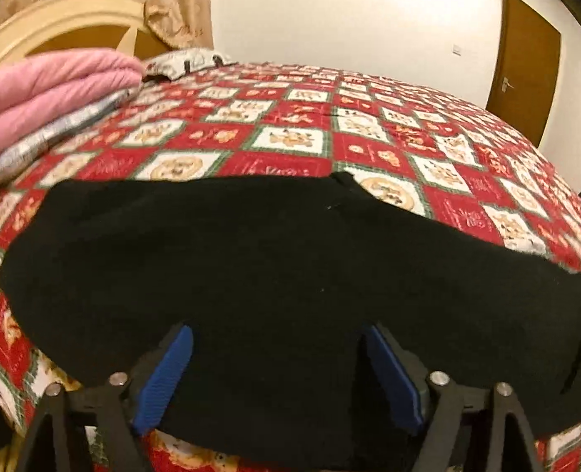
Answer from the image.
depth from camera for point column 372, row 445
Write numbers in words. Seven centimetres
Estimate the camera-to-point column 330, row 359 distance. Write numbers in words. Ten centimetres
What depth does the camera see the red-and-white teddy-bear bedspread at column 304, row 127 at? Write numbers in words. Thirty-two centimetres
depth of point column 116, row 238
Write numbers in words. Thirteen centimetres
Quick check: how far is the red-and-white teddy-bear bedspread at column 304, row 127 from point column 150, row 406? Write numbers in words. Thirty-three centimetres
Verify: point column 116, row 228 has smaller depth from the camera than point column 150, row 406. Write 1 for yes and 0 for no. 0
